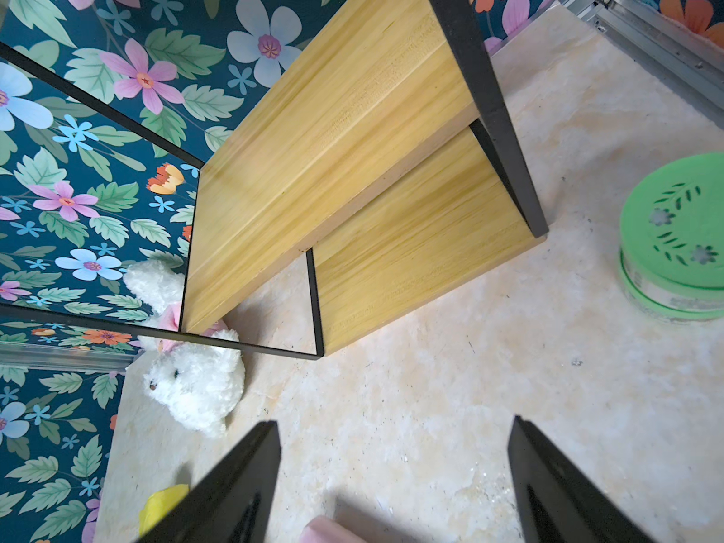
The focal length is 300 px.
The depth of the green-lidded jar at (707, 221) is 133 millimetres.
Measured point to point, the spot at pixel (229, 99) and the green-lidded jar at (707, 221) are 469 millimetres apart.
The spot at pixel (633, 282) and the spot at pixel (229, 99) differ in depth, and the closer of them is the spot at pixel (633, 282).
Comparing how far the spot at pixel (114, 73) and the spot at pixel (328, 136) are from the camera, the farther is the spot at pixel (114, 73).
From where the picture was taken, the spot at pixel (425, 204) is about 357 millimetres away.
Along the camera's viewing axis, the spot at pixel (317, 176) is 212 millimetres out.
The camera sees the spot at pixel (340, 516) at a depth of 323 millimetres.
